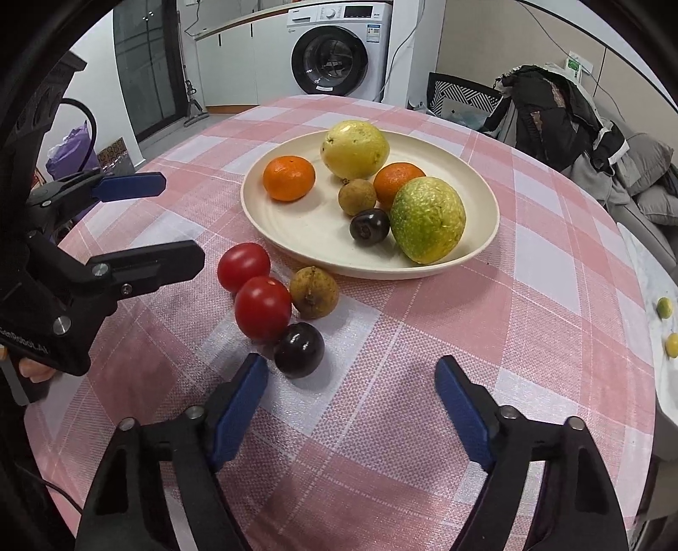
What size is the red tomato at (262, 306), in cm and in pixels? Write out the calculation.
Physical size: about 3.0 cm
Endpoints: (259, 340), (266, 276)
Size in the image = sqrt((266 - 259)^2 + (340 - 276)^2) = 64 px
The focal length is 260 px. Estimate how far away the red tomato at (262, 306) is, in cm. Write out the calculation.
Distance = focal length * physical size / size in the image = 260 * 3.0 / 64 = 12.2 cm
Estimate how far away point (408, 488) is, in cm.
9.2
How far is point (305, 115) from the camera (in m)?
0.335
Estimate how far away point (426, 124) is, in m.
0.338
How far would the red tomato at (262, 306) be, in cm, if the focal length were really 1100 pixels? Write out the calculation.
Distance = focal length * physical size / size in the image = 1100 * 3.0 / 64 = 51.6 cm
